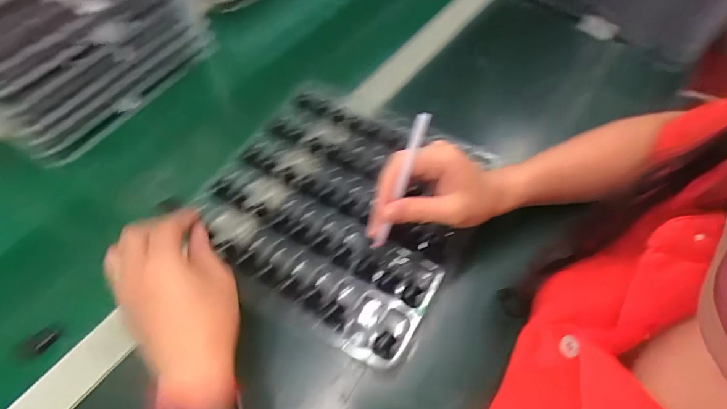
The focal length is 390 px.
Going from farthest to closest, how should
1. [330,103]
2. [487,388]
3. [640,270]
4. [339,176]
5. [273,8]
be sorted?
[273,8]
[330,103]
[339,176]
[487,388]
[640,270]

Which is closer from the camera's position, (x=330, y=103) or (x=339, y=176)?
(x=339, y=176)

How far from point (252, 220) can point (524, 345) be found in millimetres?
264

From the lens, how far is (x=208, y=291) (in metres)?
0.274

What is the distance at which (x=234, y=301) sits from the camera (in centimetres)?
28.7

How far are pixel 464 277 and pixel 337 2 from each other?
2.352 feet

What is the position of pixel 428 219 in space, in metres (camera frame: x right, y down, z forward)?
(0.052, 0.012, 0.310)

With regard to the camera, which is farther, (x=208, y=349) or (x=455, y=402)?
(x=455, y=402)

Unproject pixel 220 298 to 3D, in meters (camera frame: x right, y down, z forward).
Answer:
(-0.103, 0.067, 0.279)

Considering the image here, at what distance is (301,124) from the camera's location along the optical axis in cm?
45.3

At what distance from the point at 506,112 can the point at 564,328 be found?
0.424 metres

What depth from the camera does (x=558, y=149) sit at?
0.385 metres

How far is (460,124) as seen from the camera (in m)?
0.591

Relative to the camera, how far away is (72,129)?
476 mm

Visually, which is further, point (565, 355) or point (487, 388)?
point (487, 388)

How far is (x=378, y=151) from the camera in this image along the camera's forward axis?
0.430 metres

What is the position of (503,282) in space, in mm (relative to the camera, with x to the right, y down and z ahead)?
(138, 77, 386)

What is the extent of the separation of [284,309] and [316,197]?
11.2 centimetres

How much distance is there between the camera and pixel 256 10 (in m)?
0.786

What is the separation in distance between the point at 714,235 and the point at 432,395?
242 millimetres

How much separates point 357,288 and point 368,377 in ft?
0.264

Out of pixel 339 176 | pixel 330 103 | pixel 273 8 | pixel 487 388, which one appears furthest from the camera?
pixel 273 8

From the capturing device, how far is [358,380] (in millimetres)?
349
